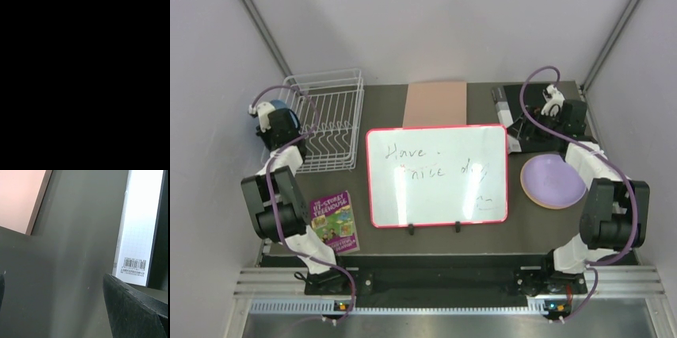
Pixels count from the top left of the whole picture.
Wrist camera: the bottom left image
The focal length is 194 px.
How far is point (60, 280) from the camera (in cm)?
30.2
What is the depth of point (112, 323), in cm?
12.5
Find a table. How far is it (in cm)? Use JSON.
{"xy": [54, 276], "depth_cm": 30.9}
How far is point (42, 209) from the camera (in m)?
0.34
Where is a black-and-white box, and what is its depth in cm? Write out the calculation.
Pixel: (142, 206)
Endpoints: (123, 204), (157, 209)
Size in the image = √((157 − 123)² + (209 − 204)²) = 34 px
Actual size ≈ 4.2 cm
Distance = focal length × actual size ÷ size in the image = 194 × 4.2 ÷ 34 = 24.0 cm
